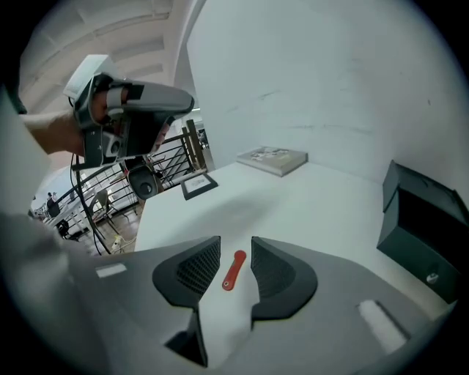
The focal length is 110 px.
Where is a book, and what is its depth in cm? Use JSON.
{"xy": [272, 158], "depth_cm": 38.1}
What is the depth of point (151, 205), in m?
0.316
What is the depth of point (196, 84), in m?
0.922
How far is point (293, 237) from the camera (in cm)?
15.9
